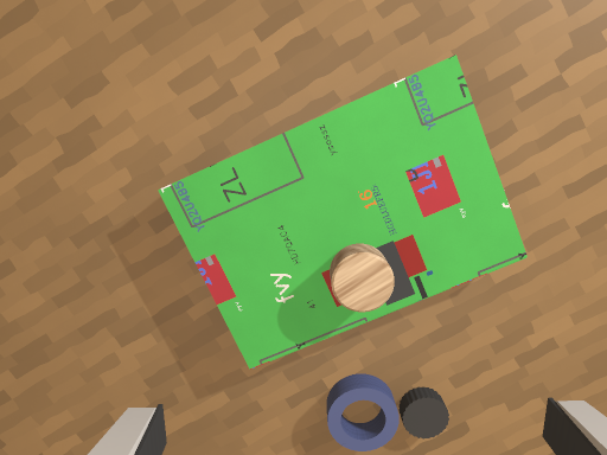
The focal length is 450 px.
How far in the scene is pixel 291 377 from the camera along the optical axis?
1.105 ft

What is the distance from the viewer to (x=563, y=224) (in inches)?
12.23

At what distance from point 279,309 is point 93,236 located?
0.140m

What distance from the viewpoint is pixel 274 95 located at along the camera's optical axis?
29.4 centimetres

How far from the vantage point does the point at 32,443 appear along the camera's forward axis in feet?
1.150

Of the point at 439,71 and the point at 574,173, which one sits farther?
the point at 574,173

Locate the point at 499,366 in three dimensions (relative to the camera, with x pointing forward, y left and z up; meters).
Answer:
(0.334, -0.144, -0.102)

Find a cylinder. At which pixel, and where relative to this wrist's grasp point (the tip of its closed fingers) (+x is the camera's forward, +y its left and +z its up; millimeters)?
(360,277), offset (175, -23, 9)

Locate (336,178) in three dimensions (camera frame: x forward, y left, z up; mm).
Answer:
(276, -20, 30)

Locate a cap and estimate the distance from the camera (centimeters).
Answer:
(423, 412), 32.7 centimeters

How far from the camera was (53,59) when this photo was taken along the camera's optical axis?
0.290 metres

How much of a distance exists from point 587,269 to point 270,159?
23.3 centimetres

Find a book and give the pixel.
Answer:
(340, 194)

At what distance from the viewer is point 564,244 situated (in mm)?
314

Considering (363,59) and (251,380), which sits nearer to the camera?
(363,59)

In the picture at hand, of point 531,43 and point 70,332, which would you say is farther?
point 70,332

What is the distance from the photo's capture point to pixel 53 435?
34.9 cm

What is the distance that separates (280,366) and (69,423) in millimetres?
169

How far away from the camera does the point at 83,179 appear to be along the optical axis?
0.307 m

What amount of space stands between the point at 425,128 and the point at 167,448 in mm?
301
